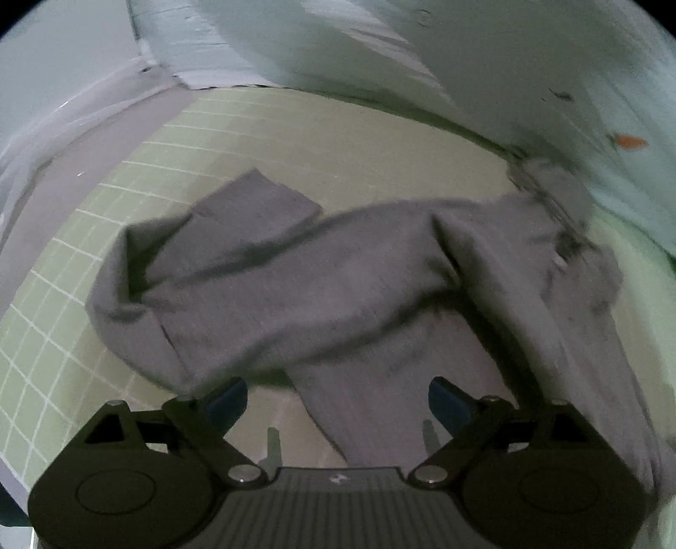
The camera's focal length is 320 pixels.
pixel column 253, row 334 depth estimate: 19 centimeters
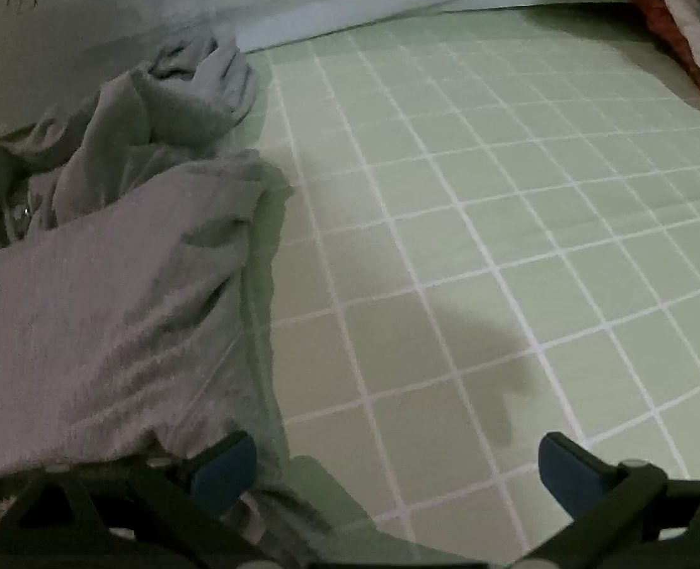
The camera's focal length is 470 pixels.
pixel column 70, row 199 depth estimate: 24 centimeters
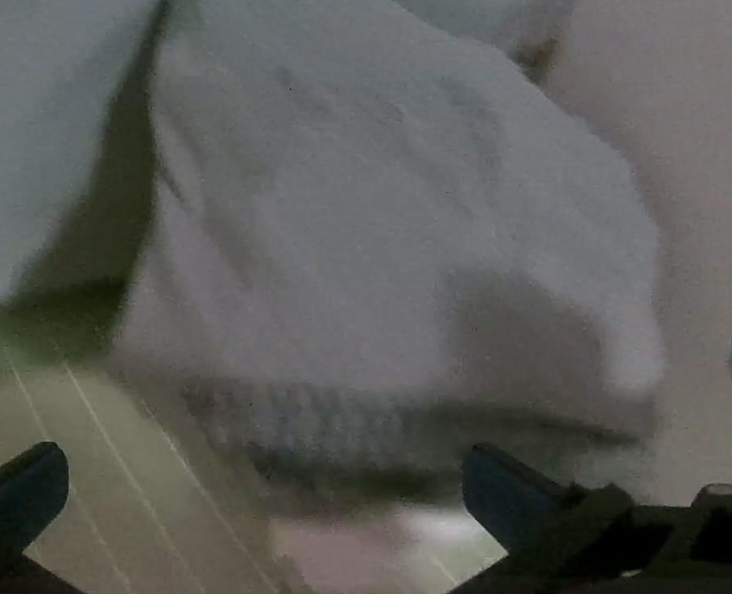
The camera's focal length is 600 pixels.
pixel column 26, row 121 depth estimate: 32 centimeters
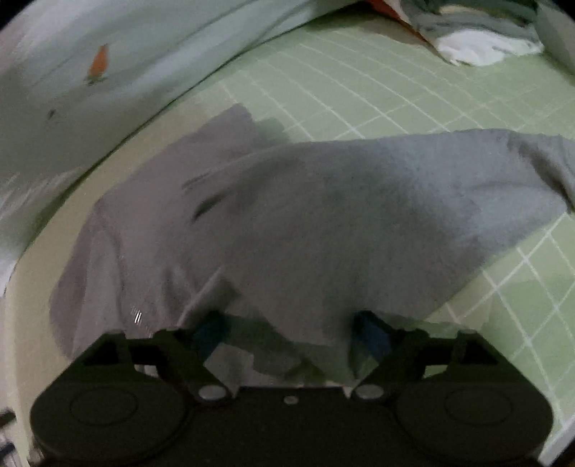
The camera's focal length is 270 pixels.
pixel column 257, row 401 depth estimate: 5 centimeters
